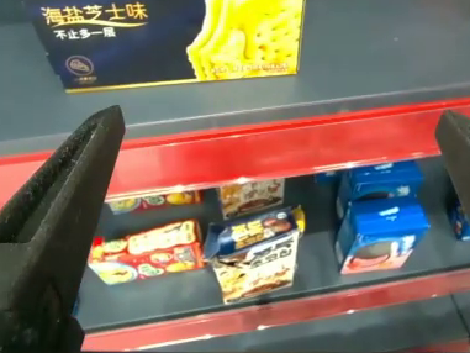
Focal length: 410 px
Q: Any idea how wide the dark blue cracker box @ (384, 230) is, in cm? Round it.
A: 12 cm.
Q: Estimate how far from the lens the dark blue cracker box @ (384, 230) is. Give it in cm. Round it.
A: 50 cm.
